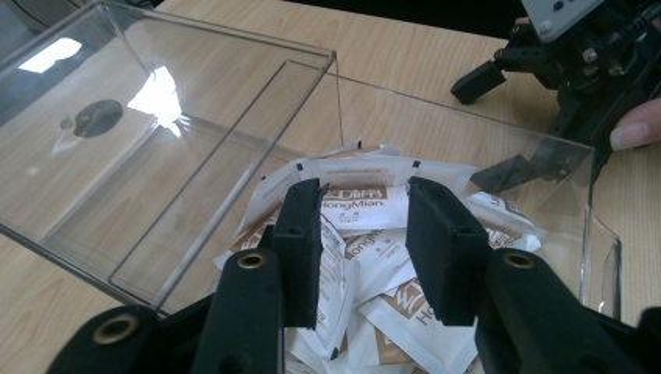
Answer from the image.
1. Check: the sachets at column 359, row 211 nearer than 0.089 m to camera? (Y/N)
N
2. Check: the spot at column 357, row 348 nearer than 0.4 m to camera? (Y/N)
Y
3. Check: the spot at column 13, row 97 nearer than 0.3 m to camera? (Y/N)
Y
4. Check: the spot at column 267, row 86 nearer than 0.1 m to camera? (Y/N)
N
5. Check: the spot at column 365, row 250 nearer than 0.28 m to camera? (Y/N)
Y
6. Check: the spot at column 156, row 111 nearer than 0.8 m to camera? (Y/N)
Y
